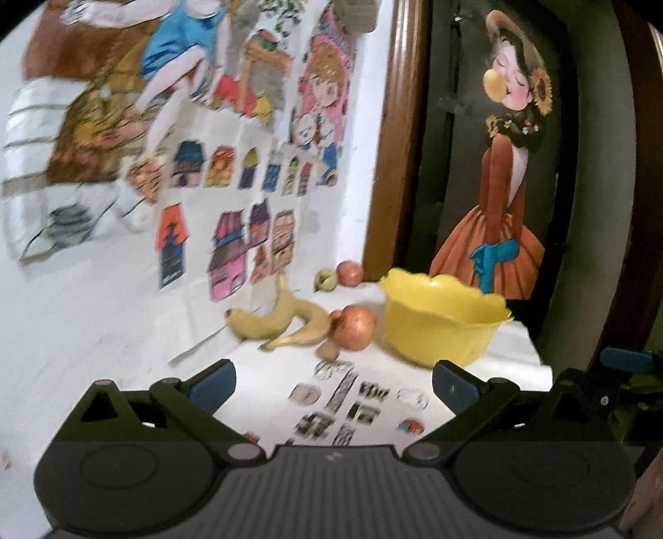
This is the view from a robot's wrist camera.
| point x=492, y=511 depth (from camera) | 3.7 cm |
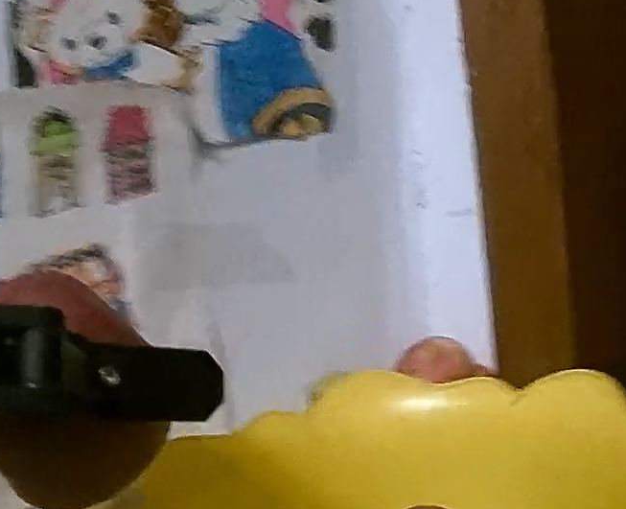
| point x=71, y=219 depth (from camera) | 43.9 cm |
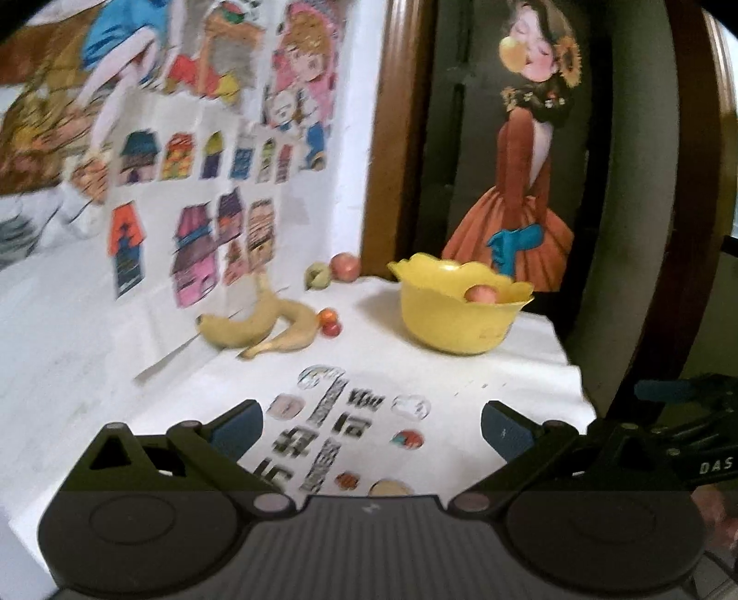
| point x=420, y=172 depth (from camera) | 87.7 cm |
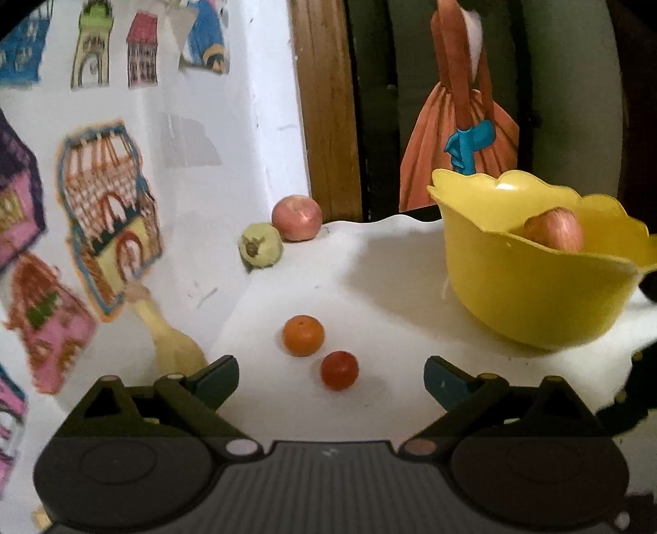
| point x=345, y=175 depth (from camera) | 43.1 cm |
